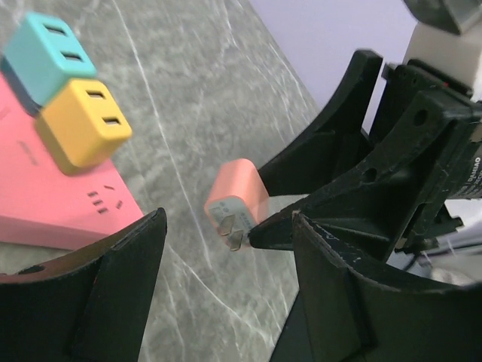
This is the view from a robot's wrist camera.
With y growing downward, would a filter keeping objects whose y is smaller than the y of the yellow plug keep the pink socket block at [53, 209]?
no
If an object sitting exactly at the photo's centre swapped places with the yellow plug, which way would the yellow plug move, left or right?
right
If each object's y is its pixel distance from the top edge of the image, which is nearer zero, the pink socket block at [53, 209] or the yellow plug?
the yellow plug
